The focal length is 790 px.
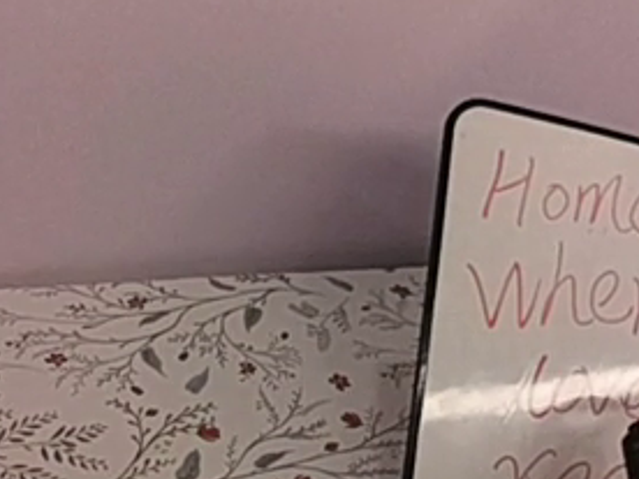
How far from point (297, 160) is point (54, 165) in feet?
0.65

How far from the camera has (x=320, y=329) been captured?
642 mm

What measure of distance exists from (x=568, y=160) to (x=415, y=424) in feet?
0.65

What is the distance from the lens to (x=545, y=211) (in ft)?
1.61

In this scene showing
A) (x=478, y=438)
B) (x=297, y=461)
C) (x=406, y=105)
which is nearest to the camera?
(x=478, y=438)

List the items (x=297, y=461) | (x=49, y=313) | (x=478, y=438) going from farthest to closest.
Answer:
(x=49, y=313)
(x=297, y=461)
(x=478, y=438)

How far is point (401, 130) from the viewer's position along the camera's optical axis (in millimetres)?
677

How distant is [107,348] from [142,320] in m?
0.04

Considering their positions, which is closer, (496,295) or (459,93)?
(496,295)

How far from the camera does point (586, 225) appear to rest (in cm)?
49.3

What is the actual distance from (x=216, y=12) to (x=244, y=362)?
0.26 metres

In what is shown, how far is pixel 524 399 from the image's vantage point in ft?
1.52

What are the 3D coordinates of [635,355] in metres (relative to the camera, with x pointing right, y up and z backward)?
(0.205, -0.073, -0.480)

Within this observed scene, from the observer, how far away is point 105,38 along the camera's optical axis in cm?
53.4

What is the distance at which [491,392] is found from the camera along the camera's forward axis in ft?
1.52

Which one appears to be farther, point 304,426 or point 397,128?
point 397,128

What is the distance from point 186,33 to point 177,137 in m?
0.09

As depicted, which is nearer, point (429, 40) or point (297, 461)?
point (297, 461)

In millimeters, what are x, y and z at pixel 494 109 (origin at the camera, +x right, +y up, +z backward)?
(112, 85, -500)

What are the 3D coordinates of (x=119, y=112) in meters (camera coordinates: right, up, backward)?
(-0.149, 0.096, -0.572)

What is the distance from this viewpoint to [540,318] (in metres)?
0.48

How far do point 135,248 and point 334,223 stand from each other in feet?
0.59

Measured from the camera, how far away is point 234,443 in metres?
0.52
